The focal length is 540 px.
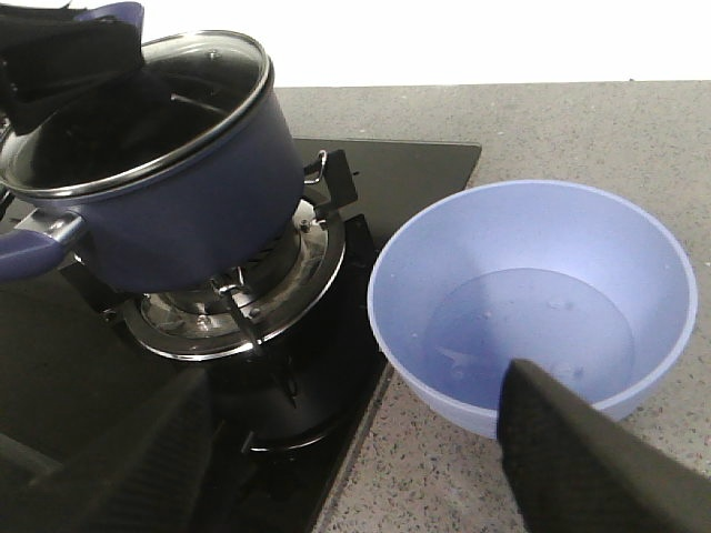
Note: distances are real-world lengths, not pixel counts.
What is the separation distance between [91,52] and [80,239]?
0.095m

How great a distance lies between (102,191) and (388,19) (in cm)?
35.1

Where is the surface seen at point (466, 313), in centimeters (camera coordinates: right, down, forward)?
(6.2, 3.4, 31.9)

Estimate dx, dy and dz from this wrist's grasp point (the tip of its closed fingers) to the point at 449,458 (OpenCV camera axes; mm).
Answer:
(46, 73, 166)

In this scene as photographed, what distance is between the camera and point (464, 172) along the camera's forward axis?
44.0cm

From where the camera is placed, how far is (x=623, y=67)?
46.5 cm

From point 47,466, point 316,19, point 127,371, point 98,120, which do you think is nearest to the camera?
point 98,120

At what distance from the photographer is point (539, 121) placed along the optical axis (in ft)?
1.524

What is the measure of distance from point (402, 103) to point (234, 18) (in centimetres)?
21.3

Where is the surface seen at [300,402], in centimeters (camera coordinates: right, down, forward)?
(-3.6, 8.9, 32.7)

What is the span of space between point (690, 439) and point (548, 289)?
101mm

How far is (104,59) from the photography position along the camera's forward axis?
0.906ft

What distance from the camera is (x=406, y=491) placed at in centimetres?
27.7

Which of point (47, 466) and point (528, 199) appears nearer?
point (528, 199)

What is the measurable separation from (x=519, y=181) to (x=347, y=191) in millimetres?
148

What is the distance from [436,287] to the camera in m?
0.315

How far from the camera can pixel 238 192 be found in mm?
302

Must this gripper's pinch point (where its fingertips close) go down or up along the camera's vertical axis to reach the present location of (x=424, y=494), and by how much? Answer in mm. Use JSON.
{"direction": "down", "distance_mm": 88}

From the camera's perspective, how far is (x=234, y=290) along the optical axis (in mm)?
361

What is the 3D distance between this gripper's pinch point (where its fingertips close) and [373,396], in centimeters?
20.9

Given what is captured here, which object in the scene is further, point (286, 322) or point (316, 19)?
point (316, 19)

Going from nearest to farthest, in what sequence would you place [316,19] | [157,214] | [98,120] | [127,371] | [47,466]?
[157,214] < [98,120] < [47,466] < [127,371] < [316,19]

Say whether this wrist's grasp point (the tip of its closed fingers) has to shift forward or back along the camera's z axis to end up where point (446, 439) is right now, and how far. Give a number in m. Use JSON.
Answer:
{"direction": "forward", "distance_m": 0.173}

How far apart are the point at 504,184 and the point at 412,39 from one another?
27.5 cm

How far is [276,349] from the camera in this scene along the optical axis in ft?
1.175

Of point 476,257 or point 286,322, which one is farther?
point 286,322

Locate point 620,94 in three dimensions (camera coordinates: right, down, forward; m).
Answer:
(0.218, -0.134, 0.460)
